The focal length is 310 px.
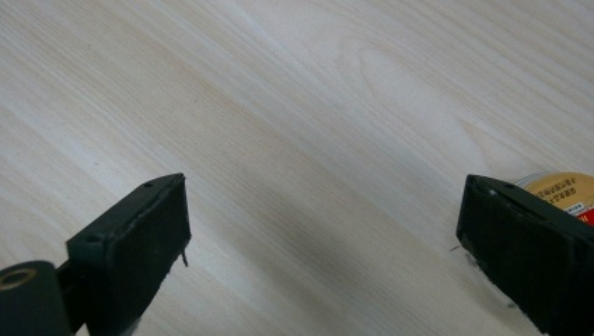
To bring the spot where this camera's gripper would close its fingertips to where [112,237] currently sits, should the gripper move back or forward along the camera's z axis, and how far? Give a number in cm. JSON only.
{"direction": "back", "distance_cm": 5.2}

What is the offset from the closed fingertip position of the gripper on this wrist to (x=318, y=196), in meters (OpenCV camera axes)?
(0.003, 0.009, 0.052)

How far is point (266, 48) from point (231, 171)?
0.075 meters

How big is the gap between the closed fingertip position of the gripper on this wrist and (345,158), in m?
0.059

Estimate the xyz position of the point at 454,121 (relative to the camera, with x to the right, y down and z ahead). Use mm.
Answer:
(90, -27, 172)

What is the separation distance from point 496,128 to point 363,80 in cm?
8.0

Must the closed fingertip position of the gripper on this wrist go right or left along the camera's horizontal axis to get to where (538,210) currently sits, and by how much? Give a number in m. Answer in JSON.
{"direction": "right", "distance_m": 0.046}

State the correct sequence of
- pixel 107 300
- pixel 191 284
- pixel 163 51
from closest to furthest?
pixel 107 300
pixel 191 284
pixel 163 51

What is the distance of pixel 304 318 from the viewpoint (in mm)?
154

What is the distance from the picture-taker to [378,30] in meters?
0.180

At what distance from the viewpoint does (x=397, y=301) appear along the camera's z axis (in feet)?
0.513

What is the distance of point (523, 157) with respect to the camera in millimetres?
170

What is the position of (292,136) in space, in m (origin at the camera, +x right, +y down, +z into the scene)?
(-0.002, -0.017, 0.169)

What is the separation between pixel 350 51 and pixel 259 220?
110mm

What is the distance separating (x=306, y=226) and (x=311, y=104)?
0.222 ft

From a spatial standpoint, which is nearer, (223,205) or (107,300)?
(107,300)

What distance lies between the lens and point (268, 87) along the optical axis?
0.568 ft

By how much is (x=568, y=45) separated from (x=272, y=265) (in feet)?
0.708

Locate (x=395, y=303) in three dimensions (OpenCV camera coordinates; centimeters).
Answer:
(5.1, 7.0, 15.6)

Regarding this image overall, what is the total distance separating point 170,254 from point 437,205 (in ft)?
0.455

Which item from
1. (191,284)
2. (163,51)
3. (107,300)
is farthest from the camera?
(163,51)

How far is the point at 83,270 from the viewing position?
5.9 centimetres

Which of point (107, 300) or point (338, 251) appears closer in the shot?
point (107, 300)

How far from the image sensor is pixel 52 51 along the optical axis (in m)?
0.173

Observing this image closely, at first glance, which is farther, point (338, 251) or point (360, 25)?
point (360, 25)

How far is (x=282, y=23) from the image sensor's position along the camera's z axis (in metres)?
0.180

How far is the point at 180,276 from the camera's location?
0.156 metres
